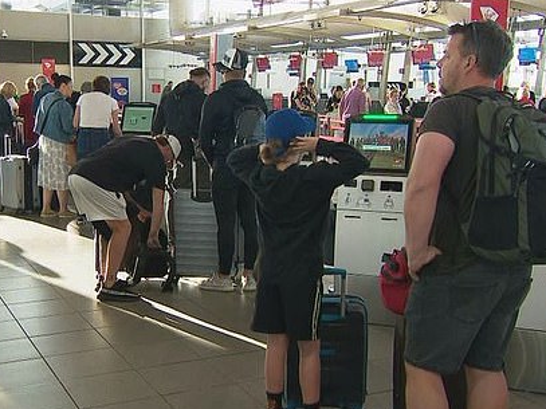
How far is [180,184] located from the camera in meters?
5.56

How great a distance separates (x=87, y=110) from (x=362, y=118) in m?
4.05

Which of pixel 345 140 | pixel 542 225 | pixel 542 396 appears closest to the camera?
pixel 542 225

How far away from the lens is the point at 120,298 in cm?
487

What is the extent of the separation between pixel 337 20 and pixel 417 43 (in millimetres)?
2378

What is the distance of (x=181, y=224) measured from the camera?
216 inches

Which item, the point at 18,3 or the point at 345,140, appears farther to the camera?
the point at 18,3

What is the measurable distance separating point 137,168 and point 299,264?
2.05m

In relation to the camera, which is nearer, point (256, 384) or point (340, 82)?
point (256, 384)

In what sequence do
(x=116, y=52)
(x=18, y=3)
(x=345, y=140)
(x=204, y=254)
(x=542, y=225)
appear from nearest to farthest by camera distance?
1. (x=542, y=225)
2. (x=345, y=140)
3. (x=204, y=254)
4. (x=116, y=52)
5. (x=18, y=3)

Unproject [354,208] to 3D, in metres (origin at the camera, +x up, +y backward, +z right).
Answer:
(-0.02, -4.39, 0.49)

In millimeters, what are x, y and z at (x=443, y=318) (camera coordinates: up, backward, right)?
(-343, -2195, 511)

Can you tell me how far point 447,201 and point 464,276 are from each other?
23cm

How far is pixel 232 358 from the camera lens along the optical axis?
3.88 m

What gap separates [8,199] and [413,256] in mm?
7200

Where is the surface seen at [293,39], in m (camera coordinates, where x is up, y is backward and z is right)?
(3.48, -15.15, 0.42)

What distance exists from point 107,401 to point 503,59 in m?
2.26

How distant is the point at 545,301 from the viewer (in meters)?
3.58

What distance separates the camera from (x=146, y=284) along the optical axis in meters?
5.41

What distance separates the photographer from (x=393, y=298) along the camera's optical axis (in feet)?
8.08

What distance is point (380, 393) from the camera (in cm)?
348

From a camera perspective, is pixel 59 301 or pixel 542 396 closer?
pixel 542 396

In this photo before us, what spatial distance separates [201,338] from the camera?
420cm
